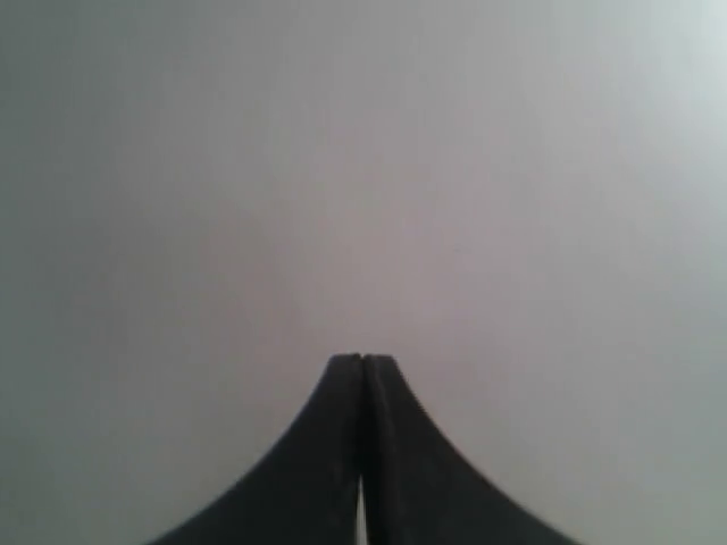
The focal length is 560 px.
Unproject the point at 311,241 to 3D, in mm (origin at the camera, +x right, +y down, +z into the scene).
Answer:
(-30, -4, 342)

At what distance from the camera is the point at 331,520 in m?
0.06

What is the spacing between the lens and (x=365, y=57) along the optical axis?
0.36 metres

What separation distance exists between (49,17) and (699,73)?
1.381 ft

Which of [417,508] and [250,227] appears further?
[250,227]

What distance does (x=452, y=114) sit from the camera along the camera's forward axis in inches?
14.02

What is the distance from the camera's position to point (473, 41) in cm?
36.3

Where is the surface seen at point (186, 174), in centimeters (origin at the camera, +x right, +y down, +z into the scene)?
(-10.7, -4.5, 34.4)

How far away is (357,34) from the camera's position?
36.0 cm

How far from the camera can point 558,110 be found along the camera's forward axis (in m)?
0.36

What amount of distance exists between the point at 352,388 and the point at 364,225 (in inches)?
9.81

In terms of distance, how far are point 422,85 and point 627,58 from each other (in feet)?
0.45

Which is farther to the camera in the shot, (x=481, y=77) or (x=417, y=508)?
(x=481, y=77)

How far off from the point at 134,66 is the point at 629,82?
316 millimetres

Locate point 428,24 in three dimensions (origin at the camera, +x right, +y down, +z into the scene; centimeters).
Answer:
(4.4, -14.4, 36.3)

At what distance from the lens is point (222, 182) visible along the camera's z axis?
1.130ft

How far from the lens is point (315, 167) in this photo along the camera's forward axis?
348 millimetres

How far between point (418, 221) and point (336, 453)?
0.27 m

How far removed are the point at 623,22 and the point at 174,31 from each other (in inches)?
11.45

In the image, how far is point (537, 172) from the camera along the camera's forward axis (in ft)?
1.16
